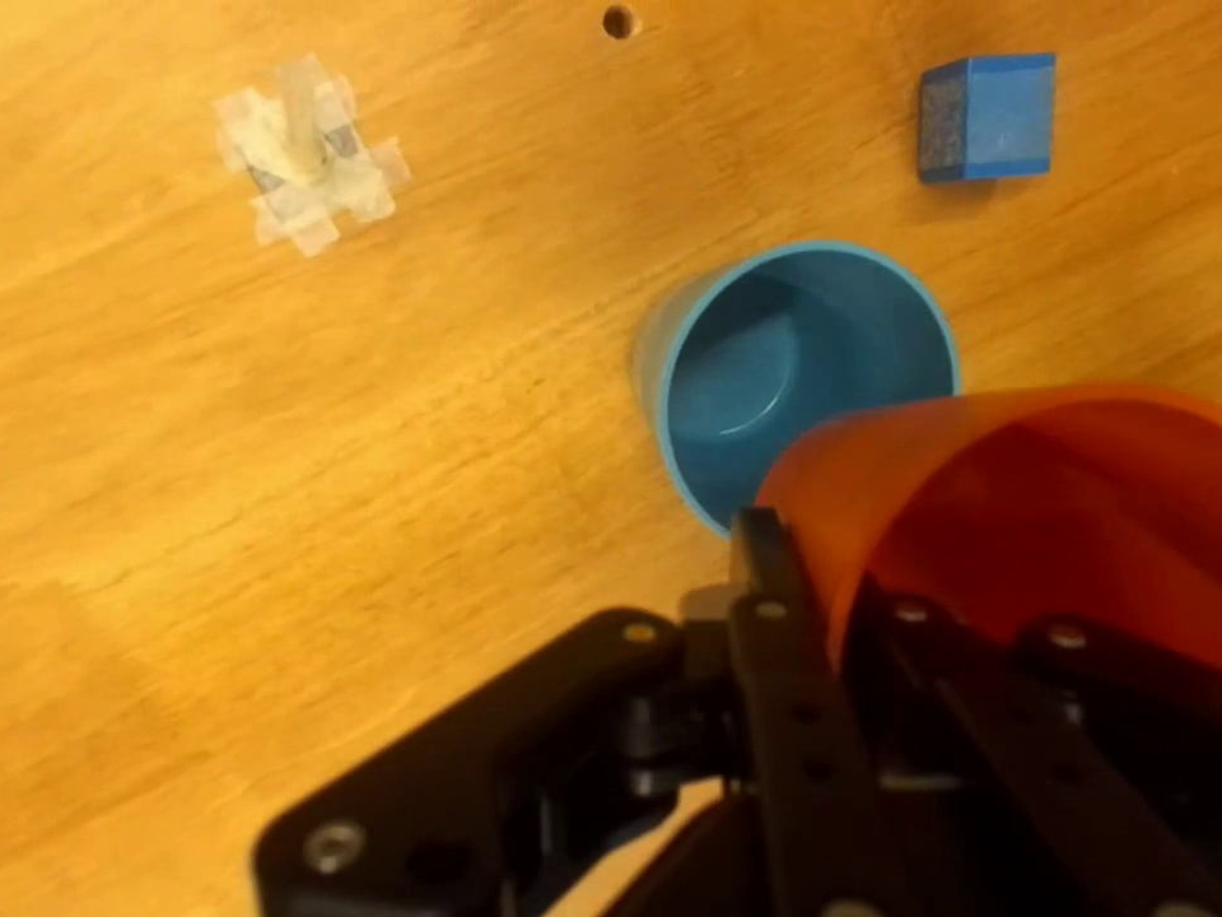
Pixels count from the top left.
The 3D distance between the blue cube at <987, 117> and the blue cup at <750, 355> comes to 97 mm.
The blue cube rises 30 mm from the tabletop.
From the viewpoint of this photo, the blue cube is 273 mm away.
